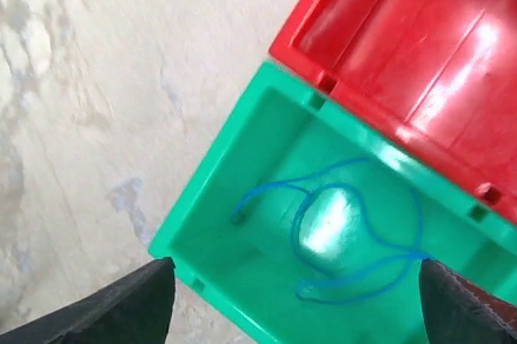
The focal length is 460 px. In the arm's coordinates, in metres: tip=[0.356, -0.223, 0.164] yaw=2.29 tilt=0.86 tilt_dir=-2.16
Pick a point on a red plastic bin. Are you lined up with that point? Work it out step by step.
Red plastic bin: pixel (510, 40)
Going straight down, the gripper lands at: (373, 225)
Gap right in the picture ≈ 0.080 m
Gap up in the picture ≈ 0.109 m
Picture right, in the arm's axes = (cos(yaw), sin(yaw)) = (cos(2.29), sin(2.29)) = (-0.659, 0.752)
Picture up, in the arm's axes = (-sin(yaw), cos(yaw)) = (-0.752, -0.659)
Move = gap right × picture right + gap up × picture up = 0.080 × (-0.659, 0.752) + 0.109 × (-0.752, -0.659) = (-0.135, -0.012) m
Target = tip + move = (0.356, -0.223) + (-0.135, -0.012) = (0.221, -0.235) m
Distance to move = √((-0.135)² + (-0.012)²) = 0.136 m
Lined up (within 0.02 m)? 0.136 ≥ 0.02, so no
